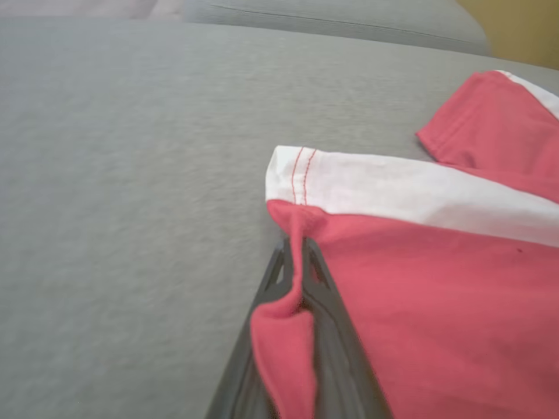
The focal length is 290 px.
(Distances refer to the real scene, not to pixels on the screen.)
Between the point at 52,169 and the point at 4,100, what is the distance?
0.077m

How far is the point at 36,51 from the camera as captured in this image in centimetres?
21.1

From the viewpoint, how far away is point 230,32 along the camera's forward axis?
260 mm

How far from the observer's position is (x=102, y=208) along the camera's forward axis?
0.125m

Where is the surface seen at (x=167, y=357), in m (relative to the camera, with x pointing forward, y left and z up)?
(0.094, 0.037, -0.049)

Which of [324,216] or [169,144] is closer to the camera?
[324,216]

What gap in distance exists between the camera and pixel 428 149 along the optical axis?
165mm

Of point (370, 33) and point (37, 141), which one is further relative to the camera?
point (370, 33)

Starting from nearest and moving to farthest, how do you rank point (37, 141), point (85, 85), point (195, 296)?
point (195, 296), point (37, 141), point (85, 85)

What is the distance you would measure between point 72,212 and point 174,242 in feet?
0.153

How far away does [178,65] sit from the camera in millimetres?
207

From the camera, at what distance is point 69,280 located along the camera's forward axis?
10.6cm

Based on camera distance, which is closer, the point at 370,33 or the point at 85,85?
the point at 85,85

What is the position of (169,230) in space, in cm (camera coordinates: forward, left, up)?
(12.1, 4.6, -0.9)

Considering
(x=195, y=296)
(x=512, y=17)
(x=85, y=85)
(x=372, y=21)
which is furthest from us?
(x=512, y=17)

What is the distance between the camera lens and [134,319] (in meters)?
0.100

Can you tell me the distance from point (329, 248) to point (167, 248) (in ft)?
0.214

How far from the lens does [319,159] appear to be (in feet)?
0.412

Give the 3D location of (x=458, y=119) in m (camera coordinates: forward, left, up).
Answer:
(0.168, -0.109, 0.055)

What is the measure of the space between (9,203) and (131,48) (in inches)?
6.06

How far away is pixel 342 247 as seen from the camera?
0.114 meters

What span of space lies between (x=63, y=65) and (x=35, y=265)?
15.7 centimetres

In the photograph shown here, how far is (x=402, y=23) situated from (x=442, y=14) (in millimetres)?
93
